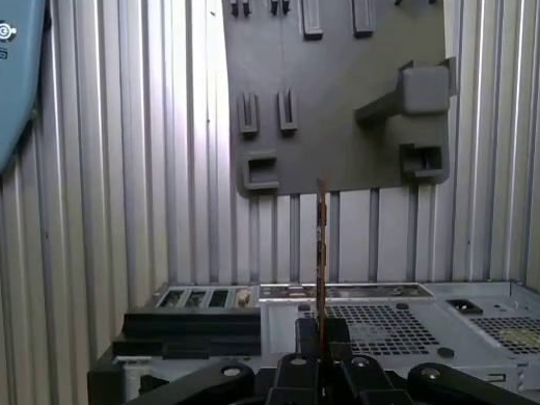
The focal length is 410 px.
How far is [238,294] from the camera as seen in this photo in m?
0.367

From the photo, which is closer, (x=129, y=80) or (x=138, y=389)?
(x=138, y=389)

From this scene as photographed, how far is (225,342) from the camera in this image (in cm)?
25.2

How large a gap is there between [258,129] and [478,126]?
0.707ft

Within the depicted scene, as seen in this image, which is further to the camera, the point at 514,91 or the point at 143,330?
the point at 514,91

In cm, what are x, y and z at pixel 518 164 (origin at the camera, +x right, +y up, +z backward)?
(24.8, 3.8, -39.8)

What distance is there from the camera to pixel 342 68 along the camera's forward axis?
14.96 inches

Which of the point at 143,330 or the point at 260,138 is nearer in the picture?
the point at 143,330

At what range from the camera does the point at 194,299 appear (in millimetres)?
353

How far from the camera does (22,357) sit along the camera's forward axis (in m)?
0.406

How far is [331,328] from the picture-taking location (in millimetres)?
151

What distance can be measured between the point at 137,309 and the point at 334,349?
0.182 m

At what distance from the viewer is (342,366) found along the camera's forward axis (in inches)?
4.64

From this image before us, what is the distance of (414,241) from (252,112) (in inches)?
7.99

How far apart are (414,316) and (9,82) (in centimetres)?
38.2

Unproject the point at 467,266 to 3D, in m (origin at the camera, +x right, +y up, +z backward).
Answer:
(0.200, -0.065, -0.406)

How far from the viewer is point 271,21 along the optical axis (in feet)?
1.228

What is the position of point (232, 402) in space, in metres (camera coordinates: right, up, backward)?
(-0.010, -0.053, -0.108)

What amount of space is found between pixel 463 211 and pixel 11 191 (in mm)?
435

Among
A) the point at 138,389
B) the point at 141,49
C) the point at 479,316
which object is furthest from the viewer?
the point at 141,49

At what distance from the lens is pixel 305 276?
0.402 m

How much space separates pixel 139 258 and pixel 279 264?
13.5cm

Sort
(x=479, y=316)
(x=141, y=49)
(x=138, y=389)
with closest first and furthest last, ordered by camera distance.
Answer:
(x=138, y=389)
(x=479, y=316)
(x=141, y=49)
